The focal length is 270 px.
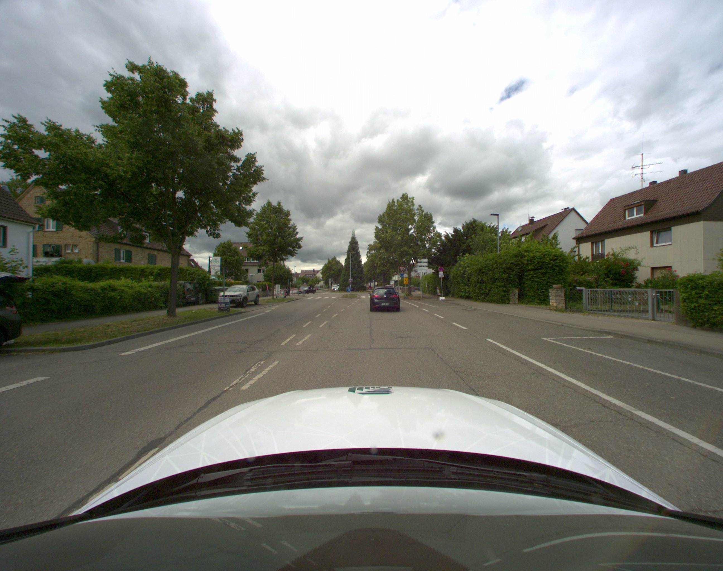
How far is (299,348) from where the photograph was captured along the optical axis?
22.1 feet

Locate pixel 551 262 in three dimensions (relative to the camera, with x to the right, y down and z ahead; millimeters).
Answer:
(11427, -1289, 16728)

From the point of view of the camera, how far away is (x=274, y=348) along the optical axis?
674 centimetres

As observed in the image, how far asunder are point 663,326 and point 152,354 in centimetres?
1400

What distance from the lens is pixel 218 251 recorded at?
56576mm

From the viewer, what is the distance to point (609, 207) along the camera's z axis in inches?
1098

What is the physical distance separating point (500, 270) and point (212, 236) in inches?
691

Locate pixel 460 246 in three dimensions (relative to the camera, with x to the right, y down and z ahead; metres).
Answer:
(9.81, -3.90, 28.24)

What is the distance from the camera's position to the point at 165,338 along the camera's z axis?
27.4ft

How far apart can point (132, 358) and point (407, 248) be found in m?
24.7

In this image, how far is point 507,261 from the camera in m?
17.3

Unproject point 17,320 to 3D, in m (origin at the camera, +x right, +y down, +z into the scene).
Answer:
(-8.97, 0.94, 6.96)

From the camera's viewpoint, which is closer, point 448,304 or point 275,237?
point 448,304

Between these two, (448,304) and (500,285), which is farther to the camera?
(448,304)

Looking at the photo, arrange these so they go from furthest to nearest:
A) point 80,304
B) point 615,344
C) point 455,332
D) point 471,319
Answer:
point 80,304
point 471,319
point 455,332
point 615,344

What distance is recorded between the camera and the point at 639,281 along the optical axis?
2229 cm

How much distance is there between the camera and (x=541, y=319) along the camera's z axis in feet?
34.9

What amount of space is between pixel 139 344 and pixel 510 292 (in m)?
18.4

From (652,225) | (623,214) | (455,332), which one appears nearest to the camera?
(455,332)

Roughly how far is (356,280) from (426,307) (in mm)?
36564

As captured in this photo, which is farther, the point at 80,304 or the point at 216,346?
the point at 80,304

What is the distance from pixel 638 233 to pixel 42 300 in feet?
124

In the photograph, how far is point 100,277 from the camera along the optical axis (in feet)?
72.7
